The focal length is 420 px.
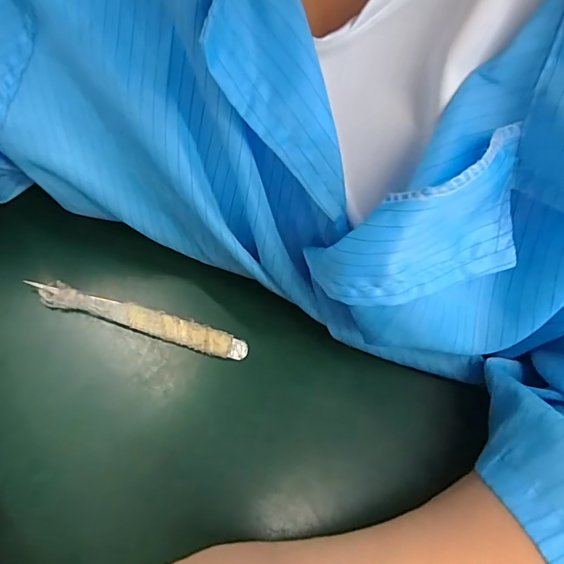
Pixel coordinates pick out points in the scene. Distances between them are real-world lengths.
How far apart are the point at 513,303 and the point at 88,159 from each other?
8.13 inches

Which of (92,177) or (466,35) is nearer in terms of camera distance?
(466,35)

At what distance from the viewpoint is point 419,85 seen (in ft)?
0.533

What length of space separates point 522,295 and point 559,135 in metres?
0.064

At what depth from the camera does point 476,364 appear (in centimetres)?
22.8

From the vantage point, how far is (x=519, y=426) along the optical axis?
176 mm

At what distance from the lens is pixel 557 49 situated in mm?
135

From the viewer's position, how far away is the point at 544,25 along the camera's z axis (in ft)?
0.445

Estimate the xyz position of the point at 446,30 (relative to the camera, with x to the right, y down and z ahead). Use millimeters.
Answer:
(60, -92, 152)

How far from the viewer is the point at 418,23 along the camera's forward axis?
0.511 ft

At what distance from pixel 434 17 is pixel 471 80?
2.8 cm

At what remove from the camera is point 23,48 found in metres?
0.182

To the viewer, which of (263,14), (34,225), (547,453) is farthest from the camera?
(34,225)

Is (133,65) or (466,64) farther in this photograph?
(133,65)

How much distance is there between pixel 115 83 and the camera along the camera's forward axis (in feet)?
0.592

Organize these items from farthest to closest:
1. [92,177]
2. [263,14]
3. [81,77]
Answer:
[92,177], [81,77], [263,14]

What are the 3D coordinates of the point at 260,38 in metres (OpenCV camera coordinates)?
(-0.007, -0.082, 0.139)

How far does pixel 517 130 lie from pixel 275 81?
8.6 centimetres

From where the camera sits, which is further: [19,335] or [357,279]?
[19,335]

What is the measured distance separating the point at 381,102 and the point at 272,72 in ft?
0.168

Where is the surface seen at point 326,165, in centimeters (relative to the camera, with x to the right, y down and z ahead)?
(1.7, -4.4, 15.8)

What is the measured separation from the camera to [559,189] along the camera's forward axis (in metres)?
0.142

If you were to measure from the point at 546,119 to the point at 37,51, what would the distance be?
0.209 m
